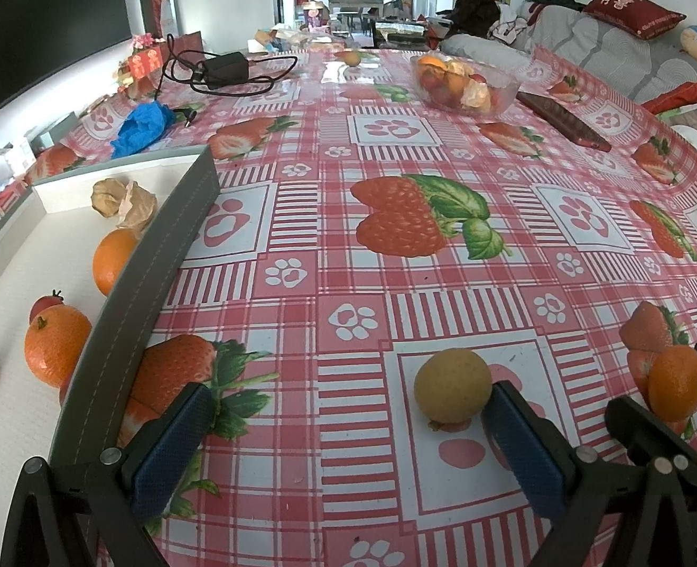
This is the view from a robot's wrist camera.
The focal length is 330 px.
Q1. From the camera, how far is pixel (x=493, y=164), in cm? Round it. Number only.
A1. 23

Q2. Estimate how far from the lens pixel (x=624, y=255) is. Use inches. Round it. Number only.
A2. 6

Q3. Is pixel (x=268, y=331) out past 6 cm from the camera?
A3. yes

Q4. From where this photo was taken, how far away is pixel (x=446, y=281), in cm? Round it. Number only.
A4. 15

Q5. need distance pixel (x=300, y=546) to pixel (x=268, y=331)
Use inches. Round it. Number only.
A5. 3

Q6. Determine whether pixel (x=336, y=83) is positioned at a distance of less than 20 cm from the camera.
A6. no

